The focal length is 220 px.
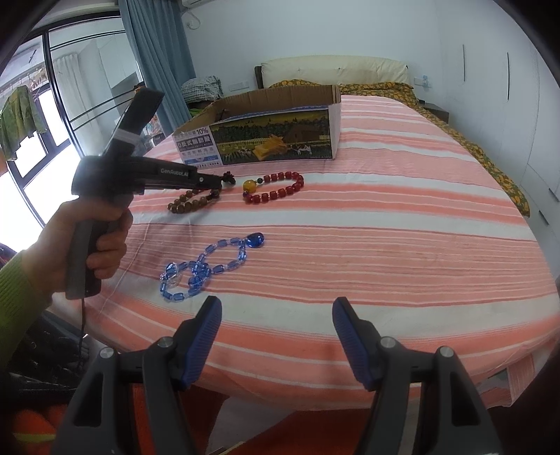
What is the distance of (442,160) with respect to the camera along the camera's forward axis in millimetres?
265

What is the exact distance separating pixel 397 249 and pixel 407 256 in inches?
0.48

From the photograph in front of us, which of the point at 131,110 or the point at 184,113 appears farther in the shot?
the point at 184,113

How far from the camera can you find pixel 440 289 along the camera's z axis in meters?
0.137

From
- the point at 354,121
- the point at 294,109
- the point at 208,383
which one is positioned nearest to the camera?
the point at 208,383

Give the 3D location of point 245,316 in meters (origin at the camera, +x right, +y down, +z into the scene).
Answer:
(-0.023, 0.057, 0.157)

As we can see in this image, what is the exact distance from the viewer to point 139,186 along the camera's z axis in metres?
0.161

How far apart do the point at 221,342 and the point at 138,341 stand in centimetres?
8.4

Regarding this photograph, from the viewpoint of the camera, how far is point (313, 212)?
0.228m

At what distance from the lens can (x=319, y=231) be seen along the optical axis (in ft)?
0.678

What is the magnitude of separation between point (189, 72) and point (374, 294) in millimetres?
3082

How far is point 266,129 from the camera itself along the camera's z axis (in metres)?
0.288

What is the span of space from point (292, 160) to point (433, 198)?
0.216m

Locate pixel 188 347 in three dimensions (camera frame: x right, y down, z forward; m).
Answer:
(-0.035, 0.041, 0.072)

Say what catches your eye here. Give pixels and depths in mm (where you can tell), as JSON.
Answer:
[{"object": "blue glass bead necklace", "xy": [207, 270]}, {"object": "pink-and-white striped bedspread", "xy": [385, 217], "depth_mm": 204}]

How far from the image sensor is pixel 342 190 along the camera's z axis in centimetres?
24.7

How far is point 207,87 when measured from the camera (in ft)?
6.261
